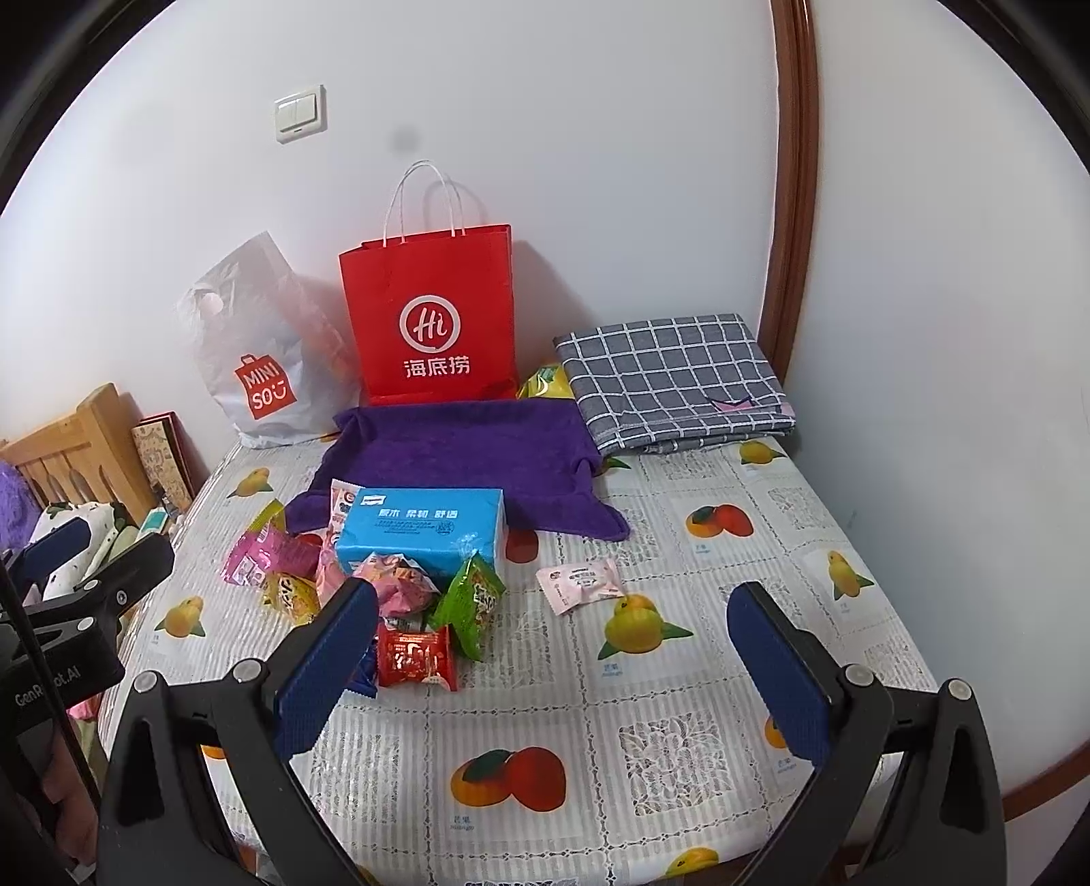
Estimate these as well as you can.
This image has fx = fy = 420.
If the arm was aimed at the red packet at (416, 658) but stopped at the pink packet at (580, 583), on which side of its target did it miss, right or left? right
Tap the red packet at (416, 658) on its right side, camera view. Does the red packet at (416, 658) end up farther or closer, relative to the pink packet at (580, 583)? farther
